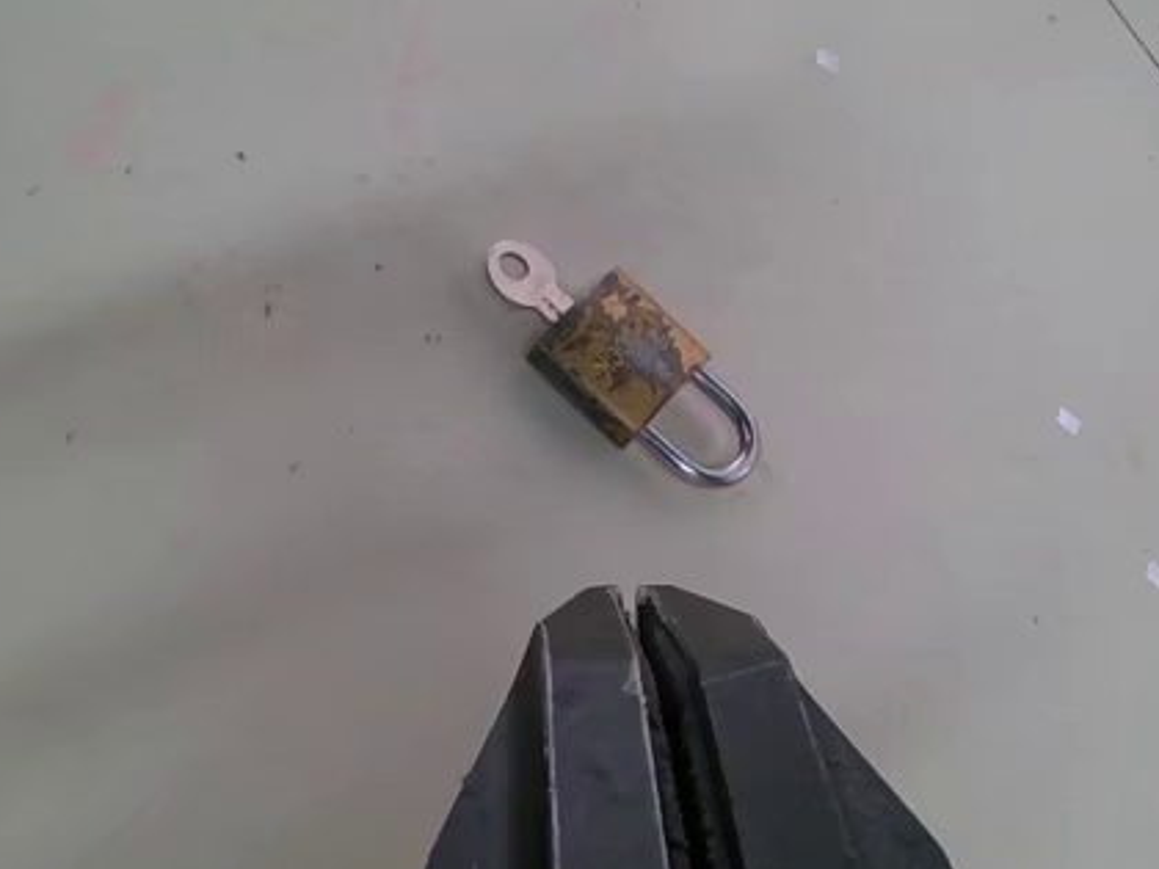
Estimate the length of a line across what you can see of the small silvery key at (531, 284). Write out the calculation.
Physical size ≈ 1.6 cm
Edges: (493, 246), (561, 314)
Size in pixels = √((561 − 493)² + (314 − 246)²) = 96 px
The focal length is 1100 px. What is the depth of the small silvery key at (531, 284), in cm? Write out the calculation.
Depth = focal length × physical size ÷ size in pixels = 1100 × 1.6 ÷ 96 = 18.3 cm
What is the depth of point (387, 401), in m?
0.168
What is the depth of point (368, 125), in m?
0.185
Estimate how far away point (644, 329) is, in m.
0.180
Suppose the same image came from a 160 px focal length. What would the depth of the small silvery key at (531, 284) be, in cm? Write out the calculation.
Depth = focal length × physical size ÷ size in pixels = 160 × 1.6 ÷ 96 = 2.7 cm
